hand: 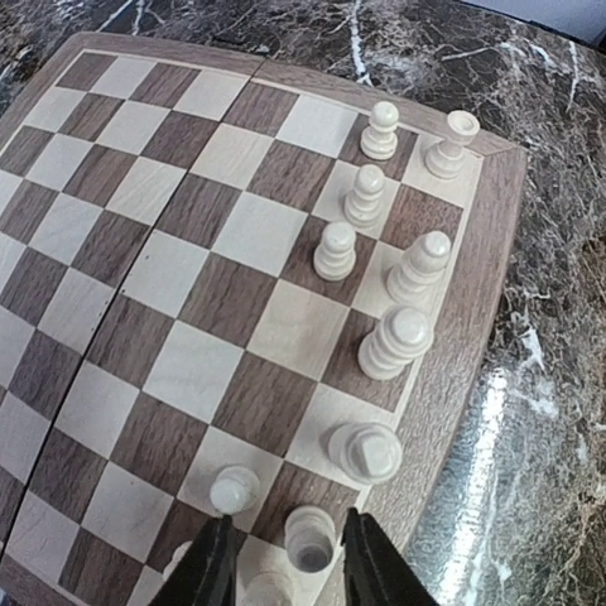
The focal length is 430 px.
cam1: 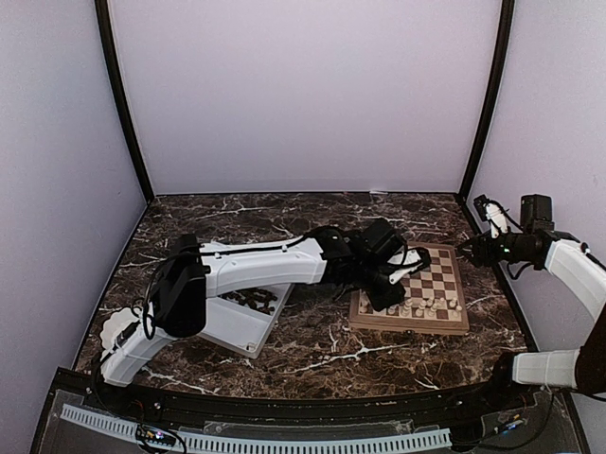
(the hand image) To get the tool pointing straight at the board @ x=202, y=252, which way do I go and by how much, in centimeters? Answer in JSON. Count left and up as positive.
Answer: {"left_cm": 3.4, "up_cm": 3.6}
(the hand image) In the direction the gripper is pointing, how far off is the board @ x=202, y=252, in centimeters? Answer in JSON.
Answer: {"value_cm": 10.3}
